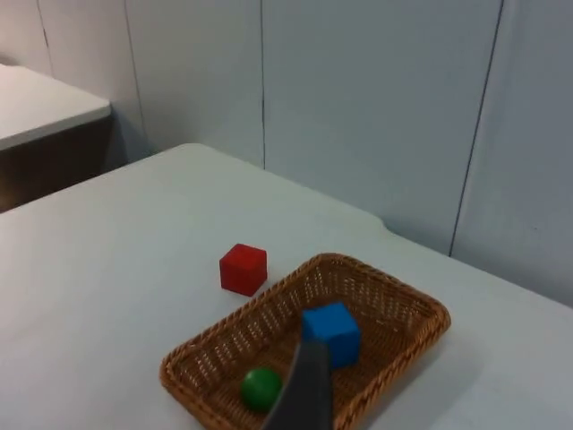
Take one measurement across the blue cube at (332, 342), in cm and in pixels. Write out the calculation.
True span ~ 7.1 cm
Opposite edges: (324, 306), (339, 367)
Span in pixels = sqrt((339 - 324)**2 + (367 - 306)**2) = 63 px
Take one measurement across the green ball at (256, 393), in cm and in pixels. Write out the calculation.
True span ~ 4.5 cm
Opposite edges: (248, 408), (271, 369)
Span in pixels = sqrt((271 - 248)**2 + (408 - 369)**2) = 45 px
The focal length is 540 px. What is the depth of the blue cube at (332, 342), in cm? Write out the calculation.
Depth = focal length * true span / span in pixels = 540 * 7.1 / 63 = 60.9 cm
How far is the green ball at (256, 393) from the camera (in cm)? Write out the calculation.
Depth = focal length * true span / span in pixels = 540 * 4.5 / 45 = 54.0 cm
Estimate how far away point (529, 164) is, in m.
0.72
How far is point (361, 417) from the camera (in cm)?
52.0
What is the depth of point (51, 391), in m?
0.60
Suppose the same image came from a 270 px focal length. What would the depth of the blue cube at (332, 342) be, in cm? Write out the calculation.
Depth = focal length * true span / span in pixels = 270 * 7.1 / 63 = 30.4 cm
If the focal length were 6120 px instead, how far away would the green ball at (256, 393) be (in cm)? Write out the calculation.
Depth = focal length * true span / span in pixels = 6120 * 4.5 / 45 = 612.0 cm
